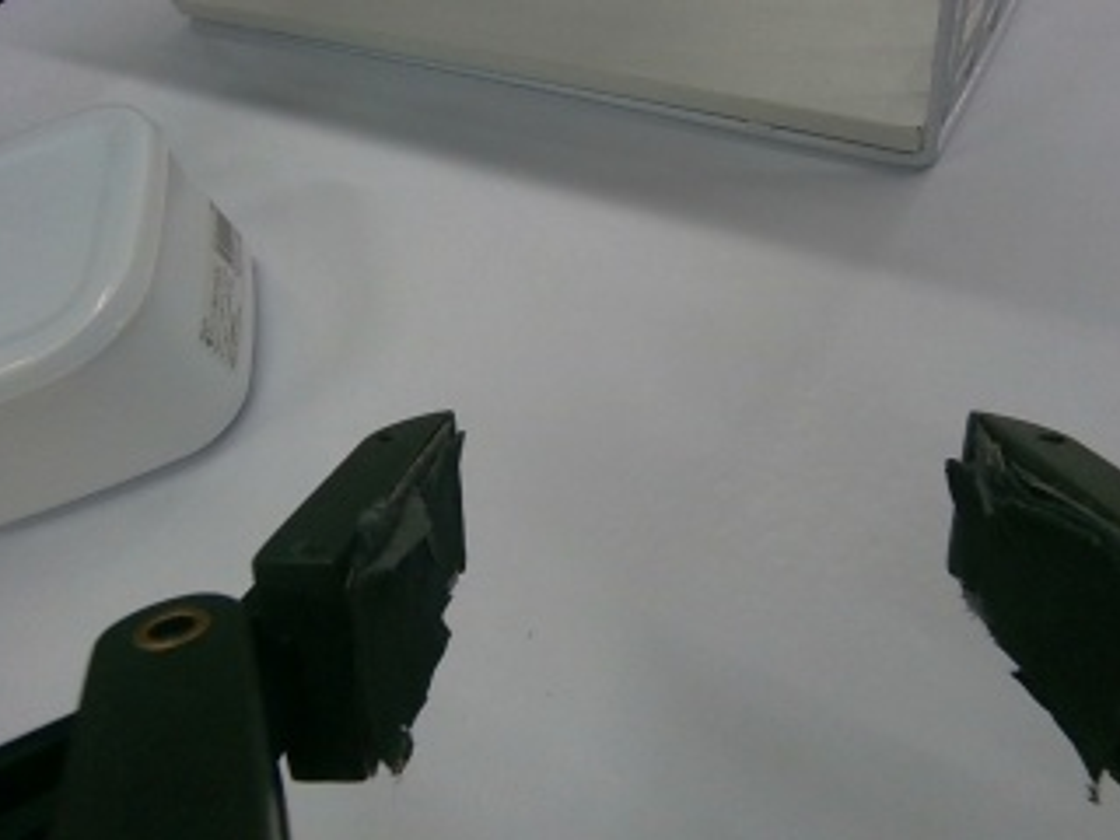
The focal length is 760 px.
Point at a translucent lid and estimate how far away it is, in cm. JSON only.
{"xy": [33, 215], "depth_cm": 22.3}
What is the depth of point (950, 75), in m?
0.232
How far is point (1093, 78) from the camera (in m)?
0.251
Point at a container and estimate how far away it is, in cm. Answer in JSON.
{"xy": [75, 257], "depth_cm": 20.8}
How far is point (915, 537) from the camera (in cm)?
18.8
